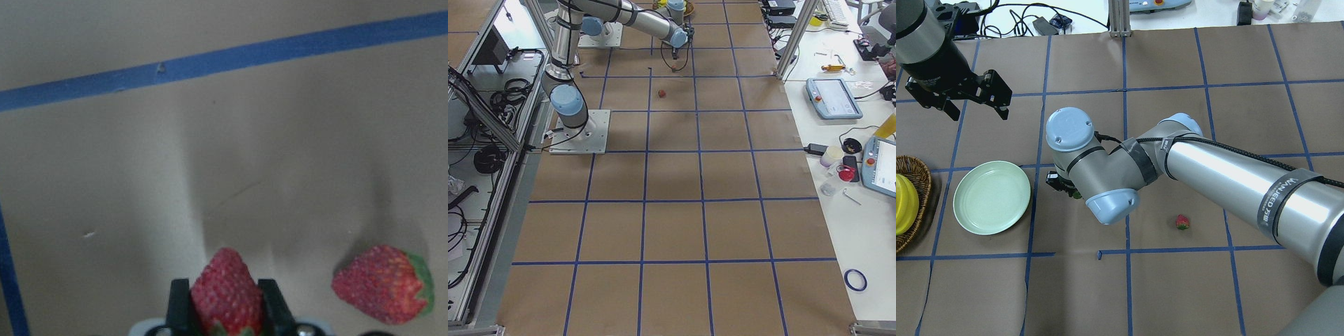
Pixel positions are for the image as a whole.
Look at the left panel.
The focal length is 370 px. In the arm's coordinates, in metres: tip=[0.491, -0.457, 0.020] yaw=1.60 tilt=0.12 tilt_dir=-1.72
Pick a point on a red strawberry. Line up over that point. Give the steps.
Red strawberry: at (226, 297)
Going straight down, the gripper lands at: (223, 302)
Gap right in the image: about 0.002 m
Gap up in the image: about 0.011 m
Image right, in the arm's axes = (cos(yaw), sin(yaw)) = (cos(1.60), sin(1.60)) = (-0.029, 1.000)
Image up, in the arm's axes = (-sin(yaw), cos(yaw)) = (-1.000, -0.029)
Move = gap right * image right + gap up * image up = 0.002 * (-0.029, 1.000) + 0.011 * (-1.000, -0.029) = (-0.011, 0.002) m
Goal = tip + move = (0.491, -0.457) + (-0.011, 0.002) = (0.480, -0.455) m
Distance to move = sqrt((-0.011)^2 + 0.002^2) = 0.011 m
Lined up before the move (within 0.02 m)? 0.011 < 0.02, so yes
